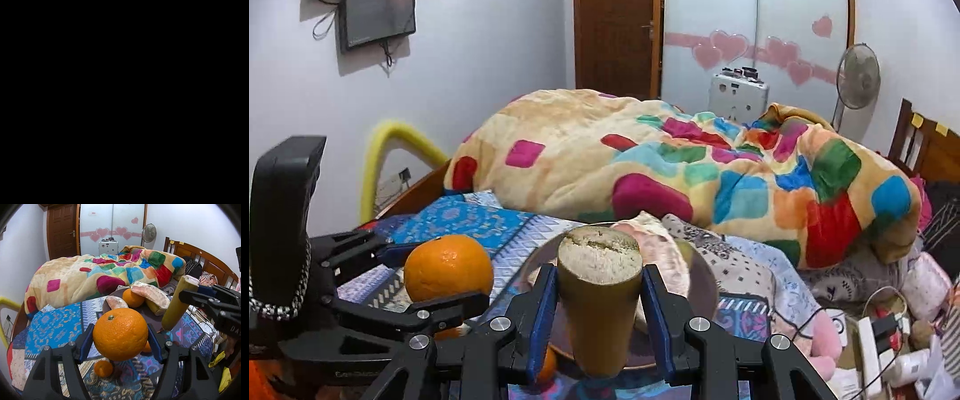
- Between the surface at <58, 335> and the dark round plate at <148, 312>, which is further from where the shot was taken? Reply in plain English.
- Comparing the dark round plate at <148, 312> with the surface at <58, 335>, the object at greater depth is the dark round plate at <148, 312>.
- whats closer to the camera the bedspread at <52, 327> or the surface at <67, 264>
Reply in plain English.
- In this photo, of the bedspread at <52, 327> and the surface at <67, 264>, the one closer to the camera is the bedspread at <52, 327>.
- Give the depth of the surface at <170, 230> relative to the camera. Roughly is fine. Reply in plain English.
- As far as I can tell, the surface at <170, 230> is 109 centimeters from the camera.
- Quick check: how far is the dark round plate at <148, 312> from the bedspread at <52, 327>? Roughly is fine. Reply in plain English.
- As the crow flies, the dark round plate at <148, 312> to the bedspread at <52, 327> is 28 centimeters.
